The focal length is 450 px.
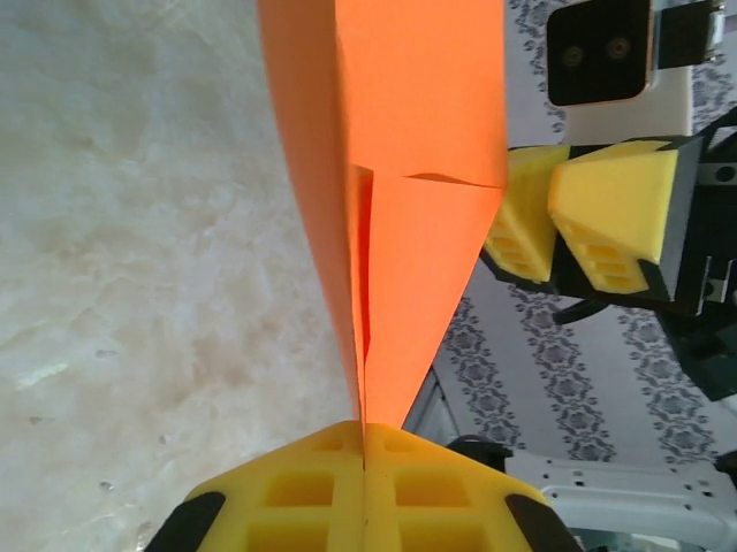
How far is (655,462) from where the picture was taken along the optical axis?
707 mm

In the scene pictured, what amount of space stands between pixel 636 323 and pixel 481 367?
24.3cm

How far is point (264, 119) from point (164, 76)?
15.1 centimetres

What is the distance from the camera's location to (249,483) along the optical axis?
6.7cm

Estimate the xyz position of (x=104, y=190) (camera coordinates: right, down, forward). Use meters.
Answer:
(-0.185, -0.065, 0.324)

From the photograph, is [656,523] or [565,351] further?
[565,351]

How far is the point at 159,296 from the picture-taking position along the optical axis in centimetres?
33.9

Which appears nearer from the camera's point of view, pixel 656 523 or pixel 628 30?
pixel 628 30

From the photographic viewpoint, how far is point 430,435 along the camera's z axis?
69.7 cm

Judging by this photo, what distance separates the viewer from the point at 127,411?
29.0 cm

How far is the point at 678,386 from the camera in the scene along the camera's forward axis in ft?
2.188

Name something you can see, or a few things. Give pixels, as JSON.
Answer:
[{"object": "paper", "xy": [403, 138]}]

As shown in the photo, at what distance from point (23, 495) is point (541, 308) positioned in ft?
2.185

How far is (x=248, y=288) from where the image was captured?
431mm

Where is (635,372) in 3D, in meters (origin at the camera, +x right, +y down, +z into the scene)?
(0.417, 0.140, 0.684)

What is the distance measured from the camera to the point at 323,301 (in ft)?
1.788

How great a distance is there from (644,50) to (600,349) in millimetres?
624

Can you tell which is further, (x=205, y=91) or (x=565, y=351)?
(x=565, y=351)
